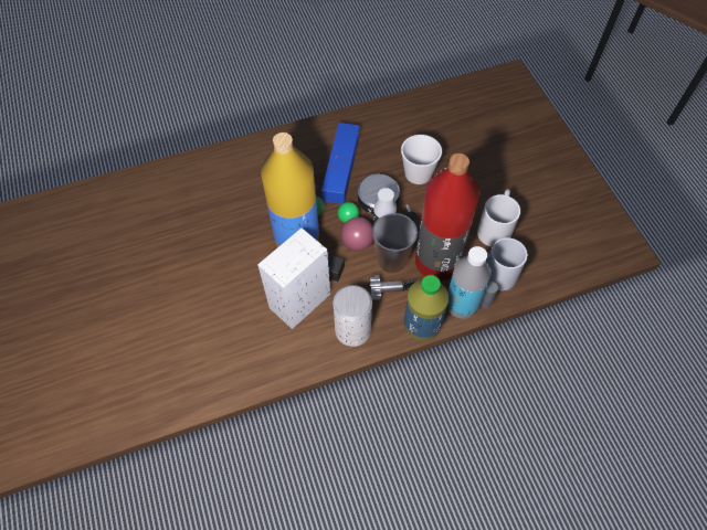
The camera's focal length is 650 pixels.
Question: Let me know whether the mug at 507,257 is farther from the camera than 3 m. Reply YES or NO.
Answer: NO

Question: How far is the point at 503,289 from where the picture was taken?
Answer: 1.24 m

Question: What's the camera's distance to the cube at 335,266?
Answer: 1.23 m

Question: Verify: the bottle at 425,308 has smaller depth from the camera than the point at 454,347. Reply YES or NO.
Answer: YES

Question: What's the camera depth reading for the cup at 393,237?
Answer: 1.26 m

Question: The point at 362,303 is how far from the camera?
Answer: 1.10 m

Question: Give me the depth of the point at 233,278.
Answer: 1.26 m

Question: How much distance separates the camera from the point at 338,94?
Answer: 2.74 m

